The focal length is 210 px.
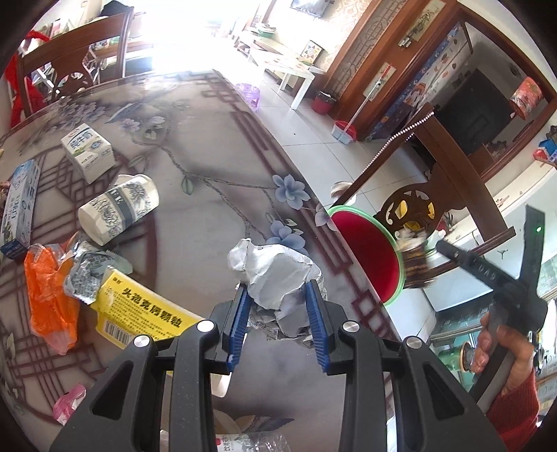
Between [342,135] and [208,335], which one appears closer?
[208,335]

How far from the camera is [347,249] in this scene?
302 millimetres

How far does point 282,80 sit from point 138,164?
2503 mm

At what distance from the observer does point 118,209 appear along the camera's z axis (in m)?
0.173

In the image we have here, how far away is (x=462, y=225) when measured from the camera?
4.156ft

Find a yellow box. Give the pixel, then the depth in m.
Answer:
(139, 312), 0.137 m

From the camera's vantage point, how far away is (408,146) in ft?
9.325

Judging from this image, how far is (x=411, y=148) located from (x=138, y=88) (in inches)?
148.79

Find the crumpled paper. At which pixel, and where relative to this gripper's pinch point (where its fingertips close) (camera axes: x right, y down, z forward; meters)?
[274, 275], offset (-0.002, -0.013, -0.016)

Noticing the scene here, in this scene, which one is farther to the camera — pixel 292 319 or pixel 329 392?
pixel 329 392

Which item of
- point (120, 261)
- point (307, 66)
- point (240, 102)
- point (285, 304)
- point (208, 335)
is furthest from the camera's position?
point (307, 66)

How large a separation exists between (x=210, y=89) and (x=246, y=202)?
32.7 cm

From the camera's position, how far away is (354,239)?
21.17 inches

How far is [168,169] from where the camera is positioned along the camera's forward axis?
0.852 ft

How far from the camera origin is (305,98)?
2.172 metres

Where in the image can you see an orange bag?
(49, 295)

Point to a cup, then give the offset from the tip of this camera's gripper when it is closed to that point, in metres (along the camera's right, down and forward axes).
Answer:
(118, 208), offset (-0.164, -0.061, 0.042)

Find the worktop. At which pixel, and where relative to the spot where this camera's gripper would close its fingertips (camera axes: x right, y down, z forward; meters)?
(216, 146), offset (-0.099, -0.173, 0.177)

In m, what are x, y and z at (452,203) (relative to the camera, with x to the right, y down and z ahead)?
(0.448, -0.081, 0.415)

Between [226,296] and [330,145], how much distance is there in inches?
75.38

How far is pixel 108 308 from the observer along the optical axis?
12.5 cm

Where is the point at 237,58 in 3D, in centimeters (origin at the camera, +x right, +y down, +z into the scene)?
(-60.8, -260.3, 232.1)
